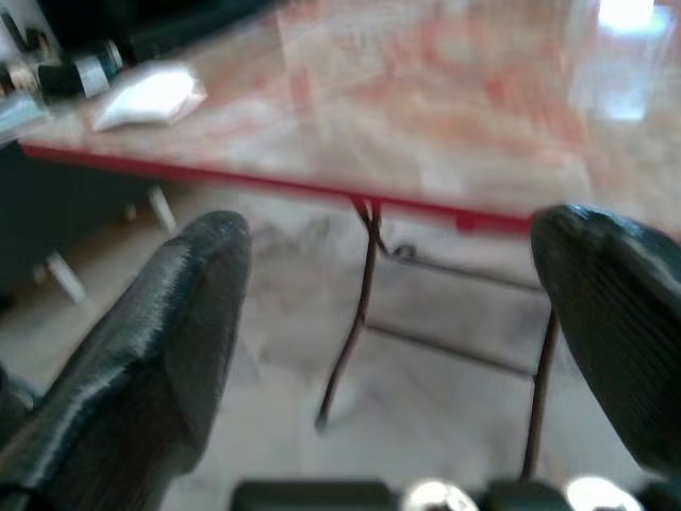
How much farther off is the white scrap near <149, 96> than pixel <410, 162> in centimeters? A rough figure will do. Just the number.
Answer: 17
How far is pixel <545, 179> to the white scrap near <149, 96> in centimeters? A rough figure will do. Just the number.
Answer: 42
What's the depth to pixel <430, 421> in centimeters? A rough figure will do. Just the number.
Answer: 89
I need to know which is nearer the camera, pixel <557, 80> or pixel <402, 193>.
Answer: pixel <402, 193>
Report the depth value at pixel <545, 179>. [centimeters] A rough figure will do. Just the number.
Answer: 28
